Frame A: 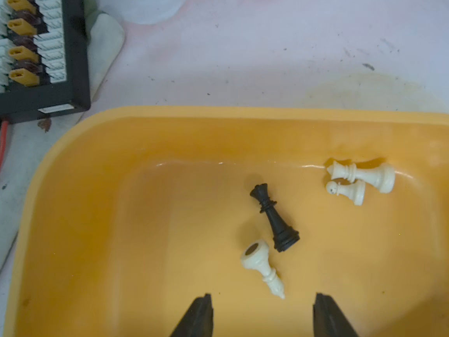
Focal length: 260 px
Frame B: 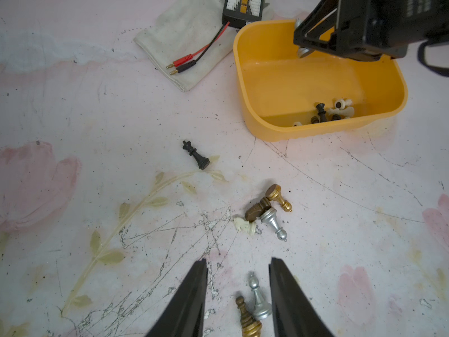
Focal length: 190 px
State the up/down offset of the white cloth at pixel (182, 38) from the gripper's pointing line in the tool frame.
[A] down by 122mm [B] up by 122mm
B

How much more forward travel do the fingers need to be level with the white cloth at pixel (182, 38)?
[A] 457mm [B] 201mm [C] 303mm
C

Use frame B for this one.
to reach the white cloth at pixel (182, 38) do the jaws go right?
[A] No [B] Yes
A

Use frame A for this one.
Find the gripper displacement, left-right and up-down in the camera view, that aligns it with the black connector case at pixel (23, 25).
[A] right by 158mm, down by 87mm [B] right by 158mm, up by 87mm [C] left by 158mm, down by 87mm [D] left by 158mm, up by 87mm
D

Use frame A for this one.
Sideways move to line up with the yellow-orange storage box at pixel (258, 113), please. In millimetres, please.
Left by 2mm.

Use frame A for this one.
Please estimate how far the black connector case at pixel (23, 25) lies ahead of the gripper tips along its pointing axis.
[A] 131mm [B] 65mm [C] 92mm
A

